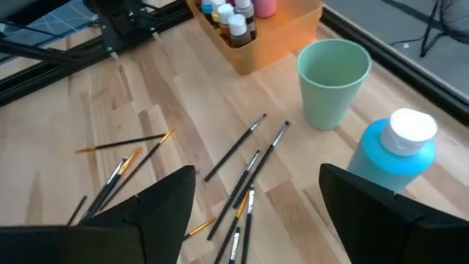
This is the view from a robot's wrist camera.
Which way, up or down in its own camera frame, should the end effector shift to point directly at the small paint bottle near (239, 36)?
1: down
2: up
2
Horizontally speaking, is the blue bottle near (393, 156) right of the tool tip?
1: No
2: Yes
2
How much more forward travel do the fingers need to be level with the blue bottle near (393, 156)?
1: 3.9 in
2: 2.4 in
2
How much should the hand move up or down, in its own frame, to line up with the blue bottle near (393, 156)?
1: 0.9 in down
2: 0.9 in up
1
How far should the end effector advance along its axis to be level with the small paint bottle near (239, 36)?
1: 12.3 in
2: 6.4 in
1
